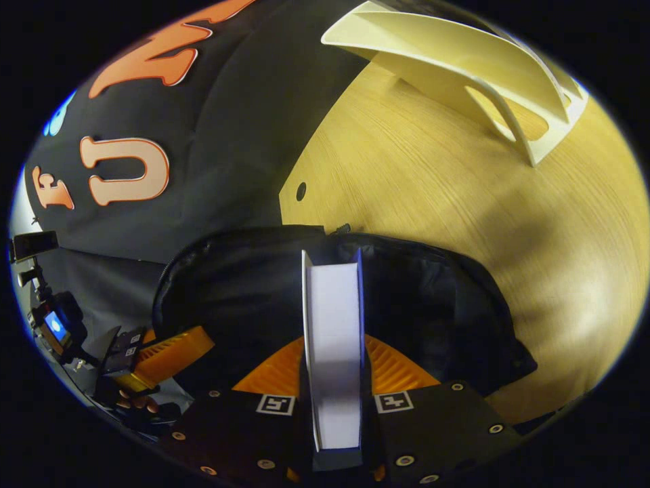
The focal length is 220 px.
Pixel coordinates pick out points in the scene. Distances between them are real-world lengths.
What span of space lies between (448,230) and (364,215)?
0.503ft

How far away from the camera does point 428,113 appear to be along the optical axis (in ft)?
0.771

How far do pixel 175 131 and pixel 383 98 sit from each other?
18.36 inches

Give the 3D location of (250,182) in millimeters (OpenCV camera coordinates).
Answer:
(-233, -217, 625)

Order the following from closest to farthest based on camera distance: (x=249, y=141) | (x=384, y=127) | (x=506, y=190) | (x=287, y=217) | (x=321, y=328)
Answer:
(x=321, y=328), (x=506, y=190), (x=384, y=127), (x=249, y=141), (x=287, y=217)

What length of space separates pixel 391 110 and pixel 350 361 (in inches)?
15.86

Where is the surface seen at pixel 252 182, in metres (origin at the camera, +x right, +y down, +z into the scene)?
(-0.228, -0.219, 0.630)

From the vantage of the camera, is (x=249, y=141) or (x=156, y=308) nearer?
(x=156, y=308)

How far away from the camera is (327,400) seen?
0.100m

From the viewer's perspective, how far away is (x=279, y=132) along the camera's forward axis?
0.498 meters

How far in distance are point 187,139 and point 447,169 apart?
0.553m

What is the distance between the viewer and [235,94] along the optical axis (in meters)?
0.343

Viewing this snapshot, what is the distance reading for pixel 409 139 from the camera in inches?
10.61

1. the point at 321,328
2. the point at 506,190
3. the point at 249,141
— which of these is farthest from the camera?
the point at 249,141

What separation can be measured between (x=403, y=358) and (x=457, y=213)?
7.53 inches

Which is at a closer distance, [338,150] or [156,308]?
[156,308]

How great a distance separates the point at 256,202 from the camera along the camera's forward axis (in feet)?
2.365

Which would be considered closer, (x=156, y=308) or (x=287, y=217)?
(x=156, y=308)

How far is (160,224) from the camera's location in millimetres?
595

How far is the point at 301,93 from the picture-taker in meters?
0.401

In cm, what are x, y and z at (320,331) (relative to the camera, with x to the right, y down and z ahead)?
(-0.3, 6.0, 12.1)

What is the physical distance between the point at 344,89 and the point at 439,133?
0.358 m

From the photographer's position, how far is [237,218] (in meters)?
0.745
